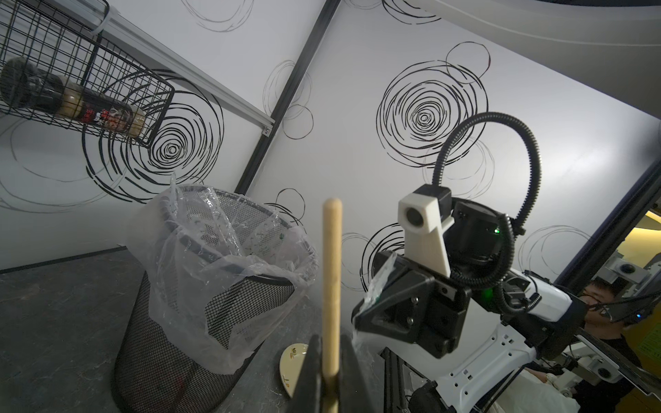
1. For someone facing the lens head-on, which arm, right or left, would have to reach across their body to touch the packaging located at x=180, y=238?
Left
2. I want a half-size crop that excludes the packaging. Which half do I discard, right or left?
Left
